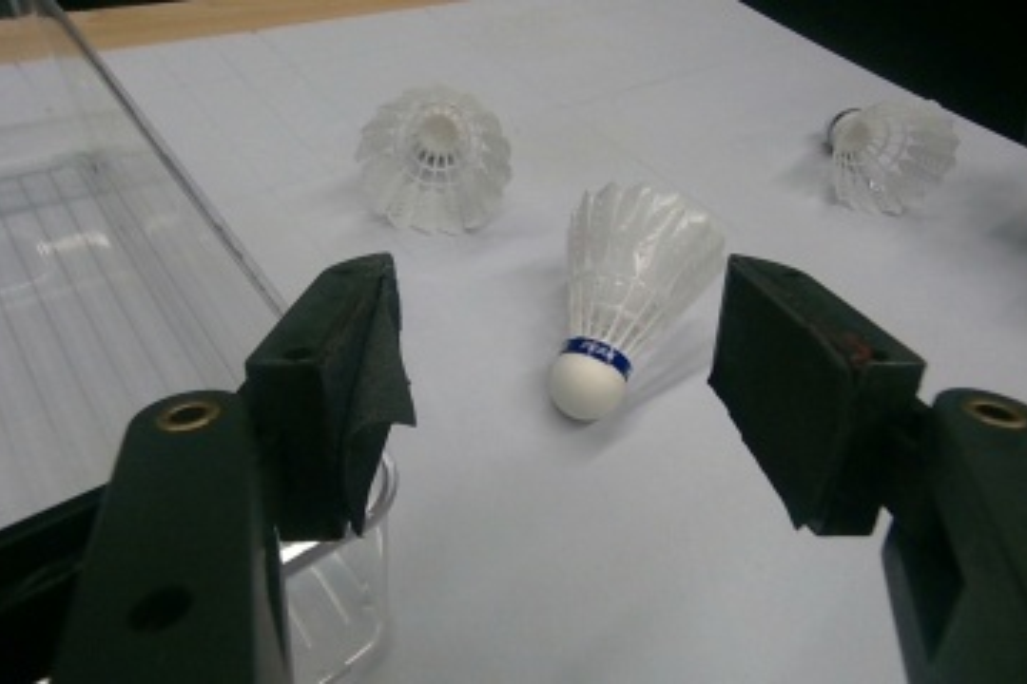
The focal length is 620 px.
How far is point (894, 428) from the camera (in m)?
0.08
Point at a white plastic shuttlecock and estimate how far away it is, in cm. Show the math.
Pixel: (646, 243)
Opposite edges: (559, 354), (679, 198)
Span in the image = sqrt((679 - 559)^2 + (354 - 198)^2) = 197 px
Actual span ≈ 6.8 cm
Distance = focal length * actual span / span in the image = 620 * 6.8 / 197 = 21.4 cm
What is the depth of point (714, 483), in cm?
21.0
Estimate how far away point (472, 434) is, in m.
0.21
